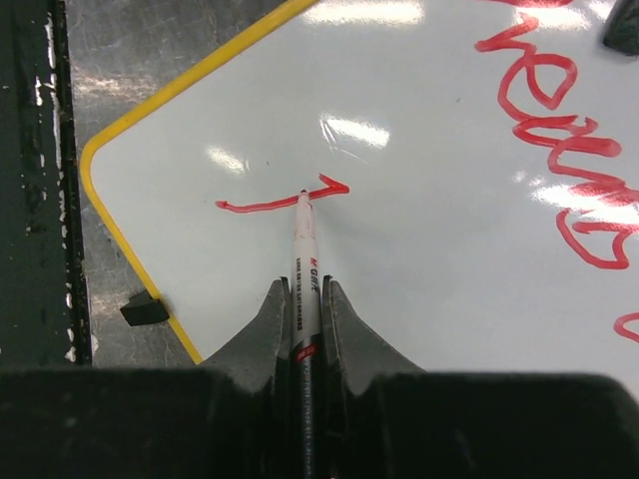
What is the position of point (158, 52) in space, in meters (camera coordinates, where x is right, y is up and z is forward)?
(-0.097, 0.113, 0.258)

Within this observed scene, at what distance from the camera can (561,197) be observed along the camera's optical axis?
16.5 cm

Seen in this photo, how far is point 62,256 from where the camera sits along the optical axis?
0.251 metres

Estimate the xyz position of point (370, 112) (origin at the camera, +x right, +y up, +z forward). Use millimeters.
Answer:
(20, 51, 172)

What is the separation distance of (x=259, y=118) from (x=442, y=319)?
0.122m

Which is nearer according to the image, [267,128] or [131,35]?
[267,128]

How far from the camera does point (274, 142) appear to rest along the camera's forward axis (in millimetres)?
189

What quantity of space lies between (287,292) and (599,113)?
12.6 cm

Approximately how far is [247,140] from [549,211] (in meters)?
0.128

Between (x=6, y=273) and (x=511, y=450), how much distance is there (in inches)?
11.28

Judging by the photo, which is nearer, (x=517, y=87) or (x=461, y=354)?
(x=517, y=87)

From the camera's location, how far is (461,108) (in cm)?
16.3

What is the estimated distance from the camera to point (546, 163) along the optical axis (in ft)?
0.529

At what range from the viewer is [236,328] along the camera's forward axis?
0.773ft

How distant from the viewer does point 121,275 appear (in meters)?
0.262

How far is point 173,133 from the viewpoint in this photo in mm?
201

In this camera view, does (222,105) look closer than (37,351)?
Yes

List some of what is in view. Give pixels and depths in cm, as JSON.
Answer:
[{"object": "black clip", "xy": [142, 309], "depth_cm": 24.1}, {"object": "white marker", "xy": [305, 254], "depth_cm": 15.2}, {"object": "short red stroke", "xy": [264, 205], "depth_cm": 20.2}]
